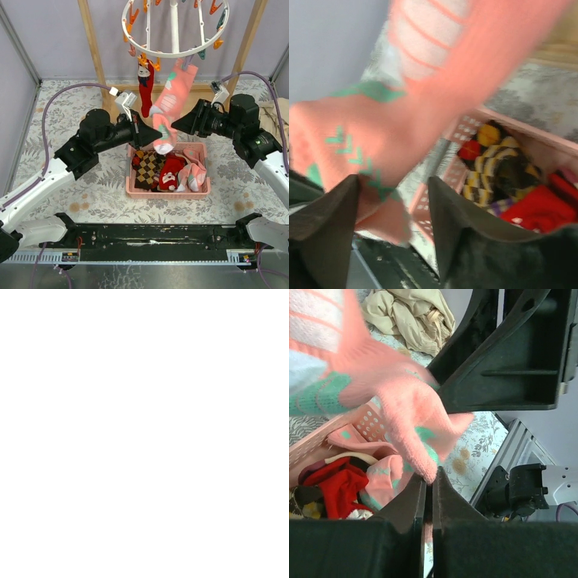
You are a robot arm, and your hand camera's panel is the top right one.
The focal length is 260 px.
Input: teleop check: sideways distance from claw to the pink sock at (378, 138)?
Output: left by 0.8 cm
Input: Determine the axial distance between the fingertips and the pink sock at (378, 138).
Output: approx. 1.2 cm
